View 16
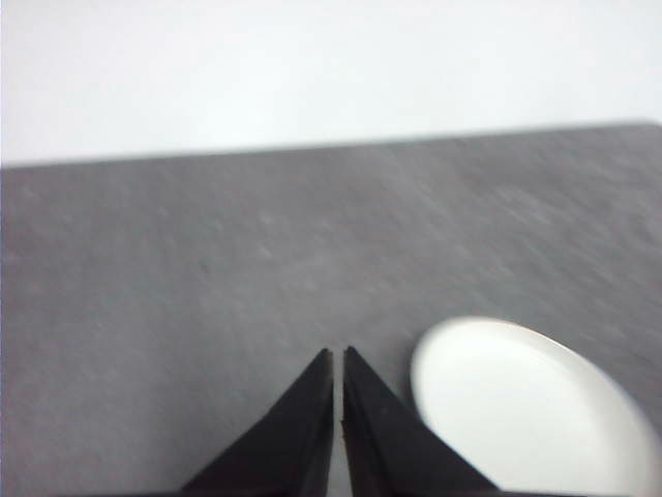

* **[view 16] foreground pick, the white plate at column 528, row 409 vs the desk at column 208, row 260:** white plate
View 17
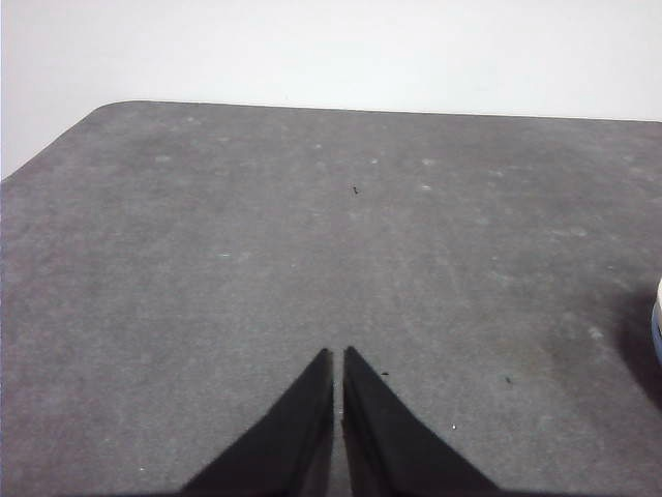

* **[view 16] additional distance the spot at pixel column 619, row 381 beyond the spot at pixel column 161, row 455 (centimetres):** 10.2
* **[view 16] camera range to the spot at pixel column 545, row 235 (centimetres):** 68.0
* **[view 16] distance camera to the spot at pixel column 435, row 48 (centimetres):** 78.3
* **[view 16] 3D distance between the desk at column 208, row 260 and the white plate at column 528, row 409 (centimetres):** 38.3
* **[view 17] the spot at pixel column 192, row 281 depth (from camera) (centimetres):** 33.6
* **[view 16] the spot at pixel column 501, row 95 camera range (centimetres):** 89.0
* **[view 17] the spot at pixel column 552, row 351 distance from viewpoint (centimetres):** 29.6
